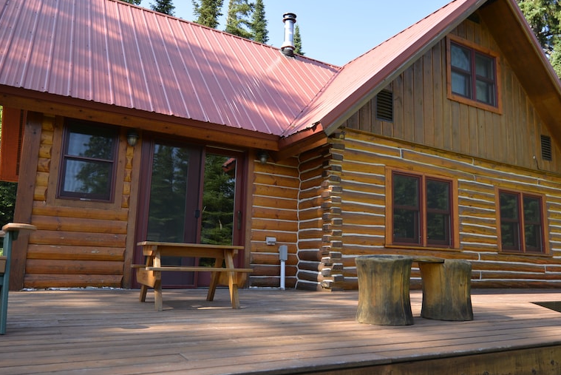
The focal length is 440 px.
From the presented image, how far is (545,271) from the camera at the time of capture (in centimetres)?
960

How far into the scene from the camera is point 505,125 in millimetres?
9389

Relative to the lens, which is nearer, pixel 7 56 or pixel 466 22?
pixel 7 56

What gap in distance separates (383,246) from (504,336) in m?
4.18

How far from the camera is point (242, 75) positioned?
8624 millimetres

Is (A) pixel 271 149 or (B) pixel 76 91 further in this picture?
(A) pixel 271 149

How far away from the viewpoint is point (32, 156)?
5892 millimetres

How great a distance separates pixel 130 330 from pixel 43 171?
3.94 meters

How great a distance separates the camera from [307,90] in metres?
9.11

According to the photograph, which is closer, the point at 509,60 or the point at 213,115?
the point at 213,115

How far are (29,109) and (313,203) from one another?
427 centimetres

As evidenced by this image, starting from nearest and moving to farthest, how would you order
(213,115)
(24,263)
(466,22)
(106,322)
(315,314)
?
(106,322)
(315,314)
(24,263)
(213,115)
(466,22)

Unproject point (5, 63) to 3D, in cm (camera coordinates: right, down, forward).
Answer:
(-350, -158, 573)

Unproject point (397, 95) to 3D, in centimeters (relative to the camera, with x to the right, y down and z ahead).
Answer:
(211, -166, 798)

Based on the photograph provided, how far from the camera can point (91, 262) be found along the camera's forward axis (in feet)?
19.9

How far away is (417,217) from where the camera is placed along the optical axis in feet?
26.3

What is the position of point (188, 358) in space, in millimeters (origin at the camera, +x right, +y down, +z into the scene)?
(-459, 852, 2207)

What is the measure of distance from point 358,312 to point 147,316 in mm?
1715

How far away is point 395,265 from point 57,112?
4.71m

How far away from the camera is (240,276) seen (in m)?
4.31

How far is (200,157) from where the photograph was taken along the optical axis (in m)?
7.12

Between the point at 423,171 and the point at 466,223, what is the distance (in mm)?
1408

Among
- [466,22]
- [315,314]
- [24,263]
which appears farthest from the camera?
[466,22]
